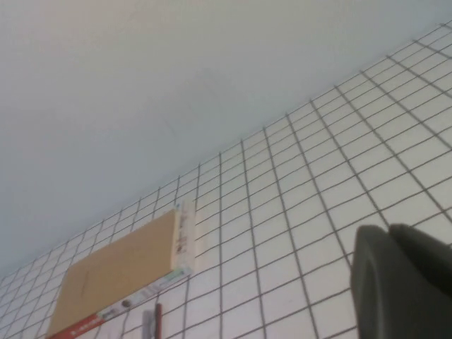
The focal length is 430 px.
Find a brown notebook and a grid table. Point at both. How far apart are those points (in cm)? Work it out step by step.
Brown notebook: pixel (116, 276), depth: about 59.4 cm
Grid table: pixel (318, 212), depth: about 48.4 cm
Offset across the image: about 27.2 cm
Depth offset = 59.4 - 48.4 = 11.0 cm
Straight-line distance = sqrt(offset across the image^2 + depth offset^2) = sqrt(27.2^2 + 11.0^2) = 29.3 cm
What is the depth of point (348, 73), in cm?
72.8
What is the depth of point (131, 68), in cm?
71.2
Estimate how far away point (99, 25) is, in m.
0.673
